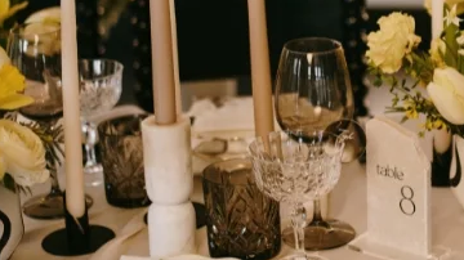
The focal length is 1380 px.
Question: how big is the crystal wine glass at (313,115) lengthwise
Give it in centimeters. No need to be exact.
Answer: 21 cm

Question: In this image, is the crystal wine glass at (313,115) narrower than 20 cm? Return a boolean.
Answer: true

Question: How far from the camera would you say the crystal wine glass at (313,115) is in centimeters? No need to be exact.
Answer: 139 cm

